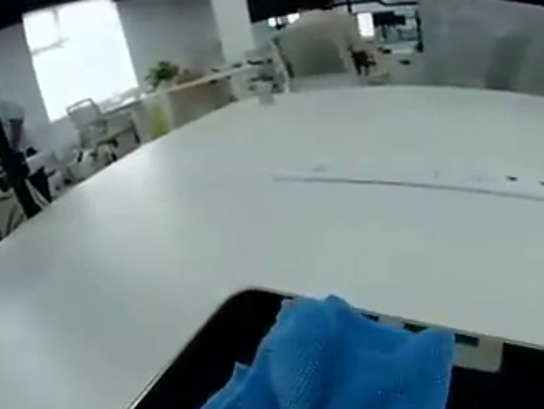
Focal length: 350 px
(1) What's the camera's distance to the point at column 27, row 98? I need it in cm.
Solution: 356.0 cm.
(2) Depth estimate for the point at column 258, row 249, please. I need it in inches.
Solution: 10.0 in.
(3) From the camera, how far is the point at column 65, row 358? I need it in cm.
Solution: 18.7 cm.
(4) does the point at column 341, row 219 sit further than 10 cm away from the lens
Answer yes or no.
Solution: Yes.
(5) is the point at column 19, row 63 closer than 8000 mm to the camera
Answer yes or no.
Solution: Yes.
